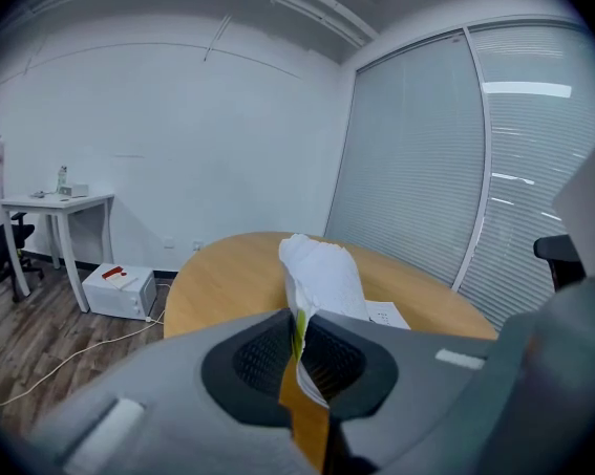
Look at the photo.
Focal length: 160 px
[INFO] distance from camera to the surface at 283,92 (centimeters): 118.7
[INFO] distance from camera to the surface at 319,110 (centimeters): 139.5
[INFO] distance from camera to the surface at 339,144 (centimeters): 134.0
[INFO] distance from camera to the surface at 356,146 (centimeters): 119.5
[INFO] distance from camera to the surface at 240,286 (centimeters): 31.6
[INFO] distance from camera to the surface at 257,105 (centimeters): 113.8
